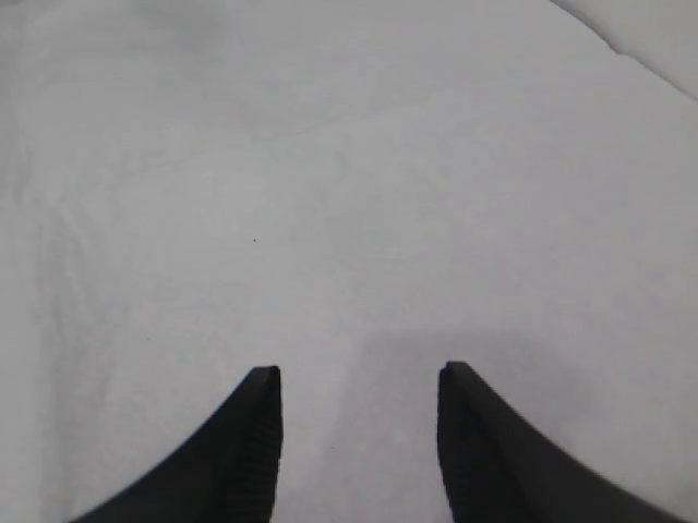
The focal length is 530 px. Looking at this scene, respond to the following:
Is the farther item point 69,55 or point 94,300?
point 69,55

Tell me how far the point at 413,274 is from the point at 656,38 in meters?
0.268

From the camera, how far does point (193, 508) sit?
6.9 centimetres

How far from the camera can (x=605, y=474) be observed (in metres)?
0.193

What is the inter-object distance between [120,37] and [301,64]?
0.133 m

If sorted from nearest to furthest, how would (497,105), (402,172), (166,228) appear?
(166,228) < (402,172) < (497,105)

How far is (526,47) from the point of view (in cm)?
38.1

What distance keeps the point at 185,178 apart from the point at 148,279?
6.8cm

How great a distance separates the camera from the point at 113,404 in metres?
0.209

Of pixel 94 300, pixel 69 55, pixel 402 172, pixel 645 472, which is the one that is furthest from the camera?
pixel 69 55

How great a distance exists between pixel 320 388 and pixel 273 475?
0.343 feet

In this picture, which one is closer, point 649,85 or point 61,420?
point 61,420

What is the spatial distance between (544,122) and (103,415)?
0.277m

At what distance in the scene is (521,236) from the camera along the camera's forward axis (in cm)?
26.7

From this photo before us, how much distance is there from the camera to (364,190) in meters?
0.287

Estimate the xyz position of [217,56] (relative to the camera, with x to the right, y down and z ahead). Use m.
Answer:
(-0.096, -0.126, 0.370)

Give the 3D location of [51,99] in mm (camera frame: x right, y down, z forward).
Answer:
(-189, -87, 336)

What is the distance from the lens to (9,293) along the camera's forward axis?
242 mm

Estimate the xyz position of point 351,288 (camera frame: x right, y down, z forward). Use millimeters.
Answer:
(-3, 22, 246)

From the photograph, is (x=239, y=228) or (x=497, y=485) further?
(x=239, y=228)

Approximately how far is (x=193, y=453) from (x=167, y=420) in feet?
0.444

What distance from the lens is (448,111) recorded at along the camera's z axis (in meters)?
0.332

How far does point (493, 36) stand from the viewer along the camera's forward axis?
390 mm
